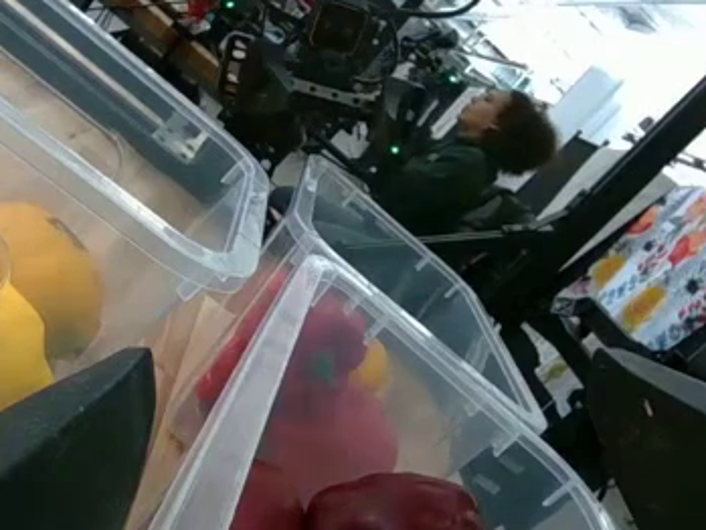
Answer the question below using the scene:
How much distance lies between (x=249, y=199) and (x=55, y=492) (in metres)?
0.244

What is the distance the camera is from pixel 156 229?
0.659 feet

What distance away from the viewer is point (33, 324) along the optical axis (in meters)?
0.212

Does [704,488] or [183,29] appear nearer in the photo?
[704,488]

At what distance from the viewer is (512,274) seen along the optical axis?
0.807 metres

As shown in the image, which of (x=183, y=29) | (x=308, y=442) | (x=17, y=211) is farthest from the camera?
(x=183, y=29)

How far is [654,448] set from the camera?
91 mm

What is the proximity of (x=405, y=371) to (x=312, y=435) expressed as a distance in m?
0.059

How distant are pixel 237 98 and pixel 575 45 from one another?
5.261 metres

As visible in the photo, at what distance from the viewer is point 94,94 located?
1.164 feet

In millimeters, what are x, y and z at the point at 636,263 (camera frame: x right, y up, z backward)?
(1502, 5, -3563)

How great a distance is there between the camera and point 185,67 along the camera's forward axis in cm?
174.6

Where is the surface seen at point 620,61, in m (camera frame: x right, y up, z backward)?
(2.038, 1.559, -5.120)

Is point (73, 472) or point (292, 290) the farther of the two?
point (292, 290)

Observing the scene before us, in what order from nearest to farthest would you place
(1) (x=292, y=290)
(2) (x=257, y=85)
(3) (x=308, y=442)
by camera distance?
(1) (x=292, y=290) → (3) (x=308, y=442) → (2) (x=257, y=85)

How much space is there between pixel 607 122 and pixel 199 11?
146.90 inches

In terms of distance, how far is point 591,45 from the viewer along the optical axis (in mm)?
5193

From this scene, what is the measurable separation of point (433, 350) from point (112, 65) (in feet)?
0.744

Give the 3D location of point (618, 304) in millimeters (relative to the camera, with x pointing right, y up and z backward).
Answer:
(1356, -203, -3434)

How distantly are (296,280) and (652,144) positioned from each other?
2.061 feet

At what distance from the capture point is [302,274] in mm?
282

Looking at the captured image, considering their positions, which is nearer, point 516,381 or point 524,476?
point 524,476

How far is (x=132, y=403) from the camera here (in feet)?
0.309
